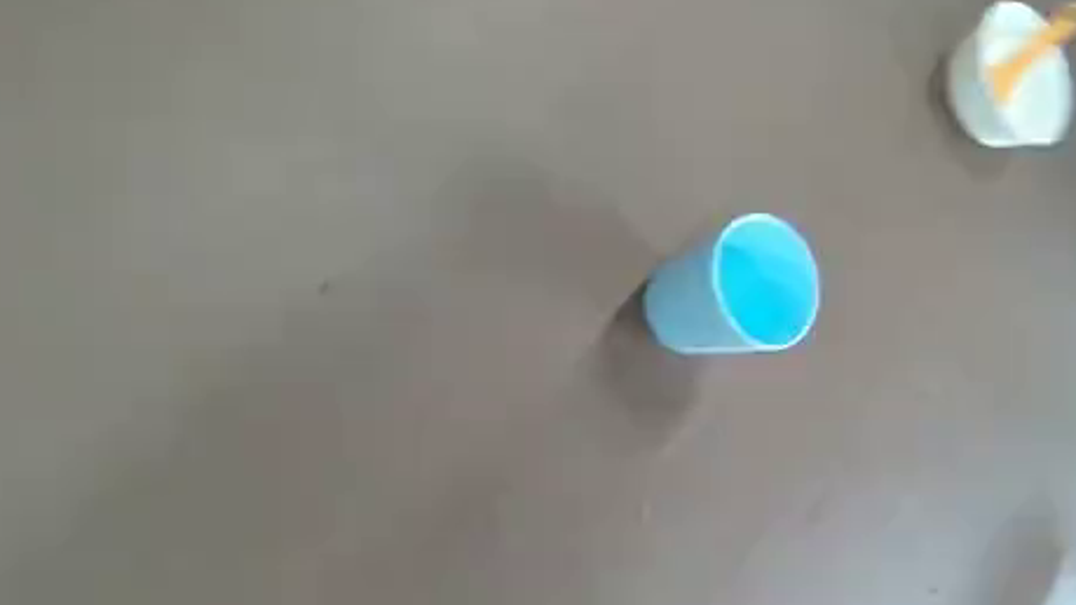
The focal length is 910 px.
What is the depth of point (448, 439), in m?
0.483
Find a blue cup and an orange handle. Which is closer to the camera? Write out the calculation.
Blue cup: at (772, 289), depth ≈ 54.0 cm
Orange handle: at (1070, 19), depth ≈ 76.4 cm
Depths: 54.0 < 76.4
Closer: blue cup
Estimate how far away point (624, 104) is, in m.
0.570
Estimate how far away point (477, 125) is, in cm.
51.1
